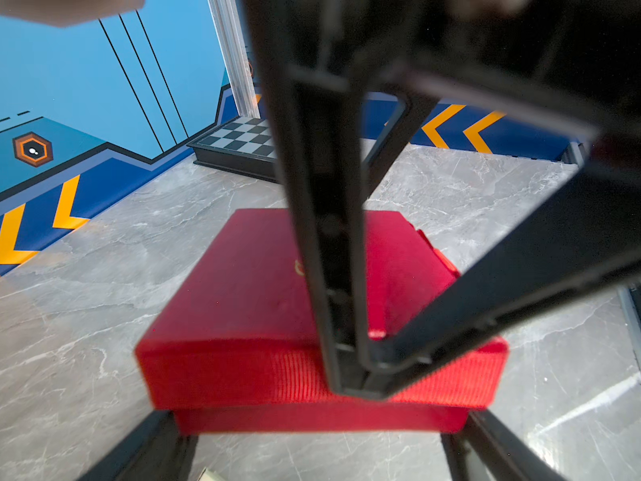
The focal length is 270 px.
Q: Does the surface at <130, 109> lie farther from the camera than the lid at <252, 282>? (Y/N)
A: Y.
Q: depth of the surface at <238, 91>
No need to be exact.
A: It's about 716 millimetres away.
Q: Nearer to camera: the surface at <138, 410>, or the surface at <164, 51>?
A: The surface at <138, 410>, I think.
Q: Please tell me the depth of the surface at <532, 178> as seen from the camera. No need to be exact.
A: Close to 421 millimetres.
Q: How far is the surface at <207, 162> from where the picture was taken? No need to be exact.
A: 546 millimetres.
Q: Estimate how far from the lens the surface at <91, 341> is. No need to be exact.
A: Roughly 292 millimetres.
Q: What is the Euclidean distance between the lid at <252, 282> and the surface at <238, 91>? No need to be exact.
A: The distance is about 771 millimetres.
